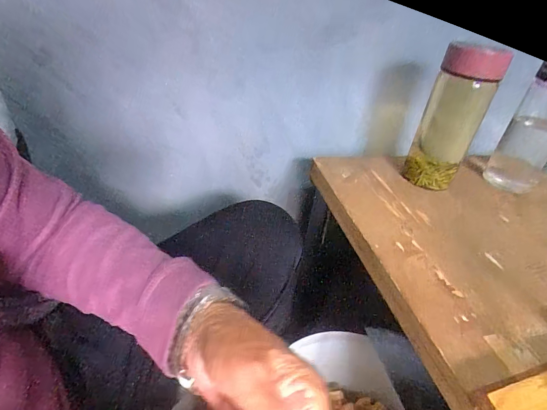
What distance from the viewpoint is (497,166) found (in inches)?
20.66

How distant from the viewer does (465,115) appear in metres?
0.423

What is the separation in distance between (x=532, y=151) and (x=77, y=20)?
0.654 meters

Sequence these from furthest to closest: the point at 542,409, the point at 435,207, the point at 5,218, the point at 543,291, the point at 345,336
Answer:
the point at 345,336
the point at 435,207
the point at 543,291
the point at 5,218
the point at 542,409

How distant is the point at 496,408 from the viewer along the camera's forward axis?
214 millimetres

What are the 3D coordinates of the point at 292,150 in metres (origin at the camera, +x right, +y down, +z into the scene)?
(0.032, -0.093, 0.569)

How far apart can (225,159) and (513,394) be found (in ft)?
1.534

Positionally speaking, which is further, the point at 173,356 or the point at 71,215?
the point at 71,215

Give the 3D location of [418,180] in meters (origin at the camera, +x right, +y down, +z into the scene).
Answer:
(0.203, -0.034, 0.471)

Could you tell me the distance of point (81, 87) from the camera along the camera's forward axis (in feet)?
1.579

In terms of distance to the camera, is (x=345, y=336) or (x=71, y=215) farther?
(x=345, y=336)

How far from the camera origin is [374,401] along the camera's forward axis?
527 mm

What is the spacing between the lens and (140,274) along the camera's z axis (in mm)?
260

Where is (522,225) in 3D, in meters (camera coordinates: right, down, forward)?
(0.314, 0.026, 0.424)

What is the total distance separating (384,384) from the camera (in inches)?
20.16

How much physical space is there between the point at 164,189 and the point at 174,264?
369 millimetres

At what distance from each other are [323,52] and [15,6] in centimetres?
41.0

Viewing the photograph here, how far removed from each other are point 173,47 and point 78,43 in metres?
0.125

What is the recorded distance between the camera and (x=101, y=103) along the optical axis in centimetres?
49.9

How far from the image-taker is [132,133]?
0.534m

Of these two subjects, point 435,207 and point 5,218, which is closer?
point 5,218

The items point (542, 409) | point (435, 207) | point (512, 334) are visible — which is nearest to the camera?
point (542, 409)

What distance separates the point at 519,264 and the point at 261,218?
0.294 meters
